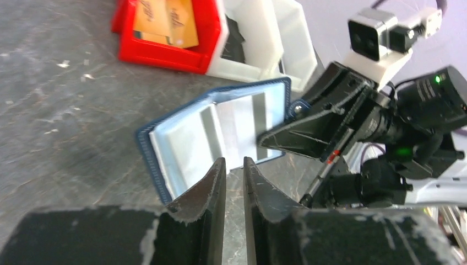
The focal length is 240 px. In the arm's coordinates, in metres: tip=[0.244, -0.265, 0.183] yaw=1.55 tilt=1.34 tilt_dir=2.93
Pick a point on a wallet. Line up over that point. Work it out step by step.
Wallet: pixel (210, 131)
Going straight down, the gripper lands at: (144, 195)
Gap right in the image ≈ 0.017 m
Gap up in the image ≈ 0.046 m
Image right, in the arm's axes = (cos(yaw), sin(yaw)) = (cos(1.55), sin(1.55)) = (0.021, 1.000)
Image up, in the arm's axes = (-sin(yaw), cos(yaw)) = (-1.000, 0.021)
Move = gap right × image right + gap up × image up = 0.017 × (0.021, 1.000) + 0.046 × (-1.000, 0.021) = (-0.046, 0.018) m
Goal = tip + move = (0.244, -0.265) + (-0.046, 0.018) = (0.198, -0.247) m
Length of the move = √((-0.046)² + 0.018²) = 0.049 m
Already lined up (within 0.02 m)? 0.049 ≥ 0.02, so no
